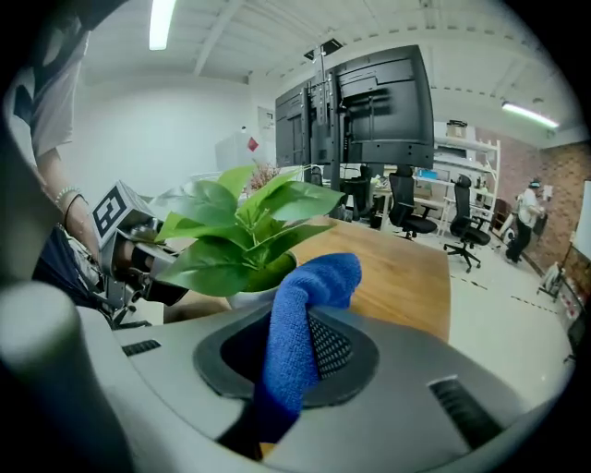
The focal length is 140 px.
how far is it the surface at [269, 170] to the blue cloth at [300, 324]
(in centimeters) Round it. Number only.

72

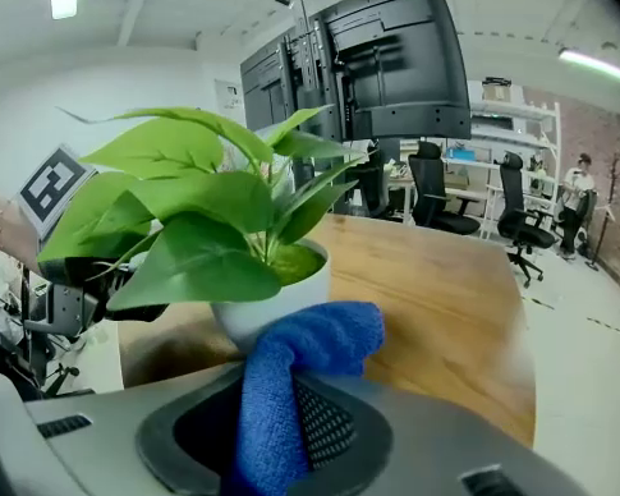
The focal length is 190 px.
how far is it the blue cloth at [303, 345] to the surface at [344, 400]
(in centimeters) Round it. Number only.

4

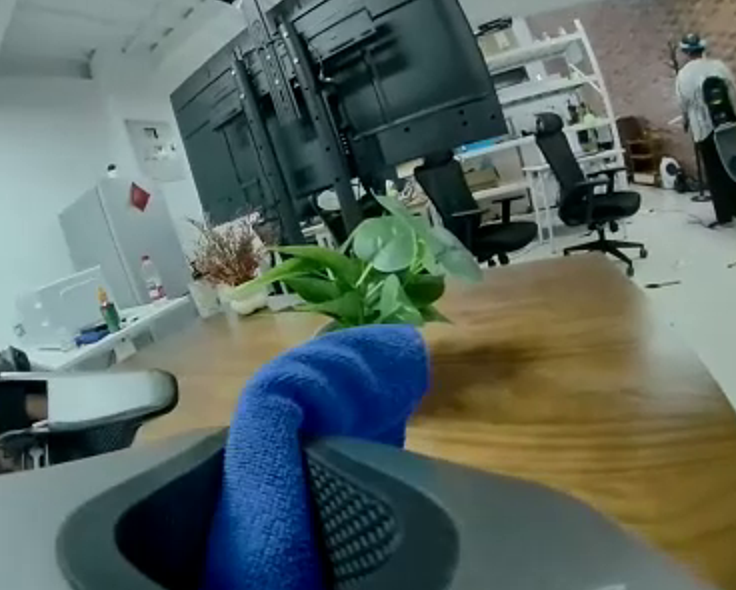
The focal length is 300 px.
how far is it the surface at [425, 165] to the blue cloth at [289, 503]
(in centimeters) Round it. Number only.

222

